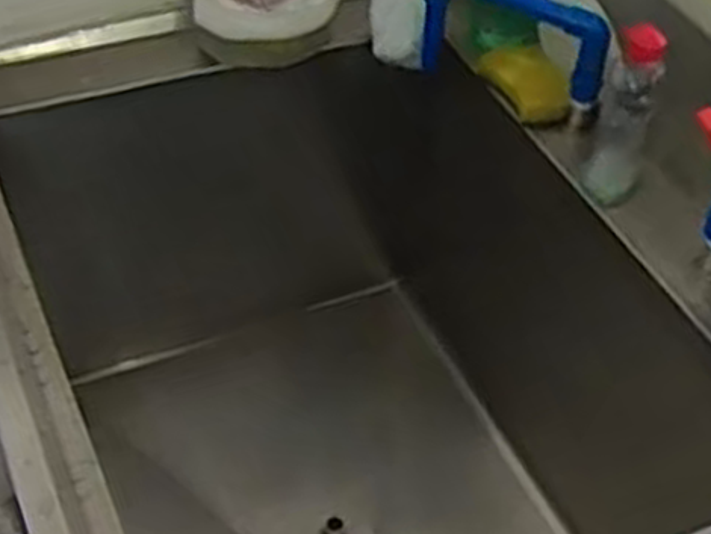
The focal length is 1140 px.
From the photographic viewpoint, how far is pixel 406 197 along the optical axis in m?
1.199

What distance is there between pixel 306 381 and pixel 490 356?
21.3 centimetres

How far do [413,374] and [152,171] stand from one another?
40.0cm

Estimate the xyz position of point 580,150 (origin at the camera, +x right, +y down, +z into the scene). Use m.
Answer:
(0.199, -0.103, 1.005)

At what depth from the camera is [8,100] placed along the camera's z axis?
991 mm

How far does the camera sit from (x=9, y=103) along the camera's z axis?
98.9cm

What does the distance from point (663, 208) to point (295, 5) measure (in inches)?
14.77

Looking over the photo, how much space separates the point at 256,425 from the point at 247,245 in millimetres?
215

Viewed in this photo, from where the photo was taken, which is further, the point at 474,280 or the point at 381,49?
the point at 474,280

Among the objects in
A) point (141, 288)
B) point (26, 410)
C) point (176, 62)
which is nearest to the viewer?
point (26, 410)

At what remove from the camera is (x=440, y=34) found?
106.8cm

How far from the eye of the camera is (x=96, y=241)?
1.115 meters

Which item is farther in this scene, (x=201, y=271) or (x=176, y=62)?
(x=201, y=271)

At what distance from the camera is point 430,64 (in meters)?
1.084

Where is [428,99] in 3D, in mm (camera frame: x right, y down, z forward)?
(71, -163, 1103)

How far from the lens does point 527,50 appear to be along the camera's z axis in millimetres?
1078

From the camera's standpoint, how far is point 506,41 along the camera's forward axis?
1099 millimetres

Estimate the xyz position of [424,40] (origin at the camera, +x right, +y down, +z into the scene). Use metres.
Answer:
(0.064, -0.213, 1.064)

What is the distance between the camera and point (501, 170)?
1.151 metres

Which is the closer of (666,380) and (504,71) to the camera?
(504,71)

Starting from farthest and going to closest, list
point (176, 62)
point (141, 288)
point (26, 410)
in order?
point (141, 288)
point (176, 62)
point (26, 410)

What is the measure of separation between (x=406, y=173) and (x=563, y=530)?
0.469 metres

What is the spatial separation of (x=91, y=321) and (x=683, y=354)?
0.629 m
